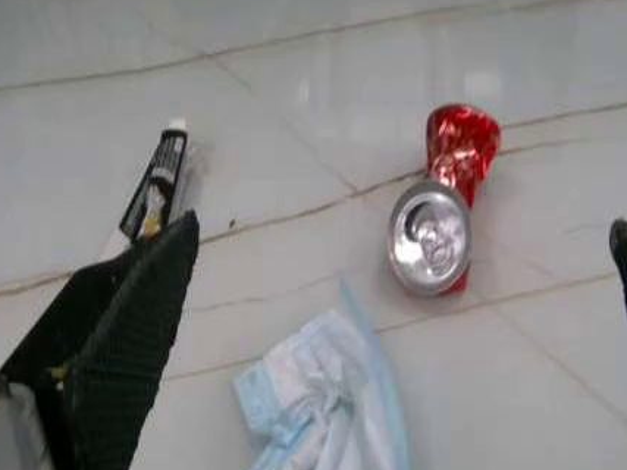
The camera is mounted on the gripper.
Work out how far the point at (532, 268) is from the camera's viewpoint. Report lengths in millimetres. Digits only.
302
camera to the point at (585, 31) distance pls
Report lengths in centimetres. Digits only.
49.7
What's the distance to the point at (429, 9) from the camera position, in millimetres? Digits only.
592
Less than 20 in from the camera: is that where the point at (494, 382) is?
yes
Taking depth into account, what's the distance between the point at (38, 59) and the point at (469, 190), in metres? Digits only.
0.619
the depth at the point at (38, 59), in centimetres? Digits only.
67.7
